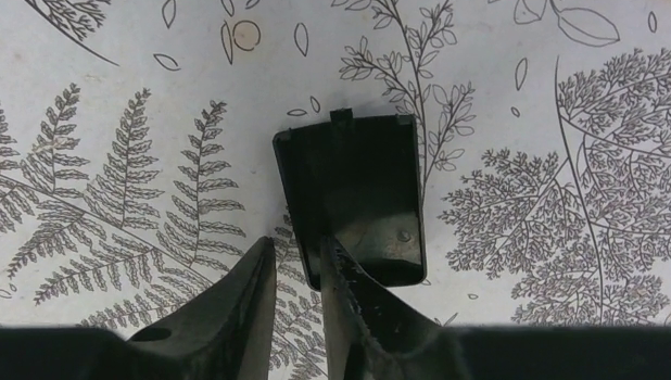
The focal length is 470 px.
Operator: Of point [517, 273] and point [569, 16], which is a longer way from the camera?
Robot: point [517, 273]
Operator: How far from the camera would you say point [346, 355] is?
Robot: 3.1 inches
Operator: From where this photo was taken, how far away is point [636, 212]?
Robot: 6.6 inches
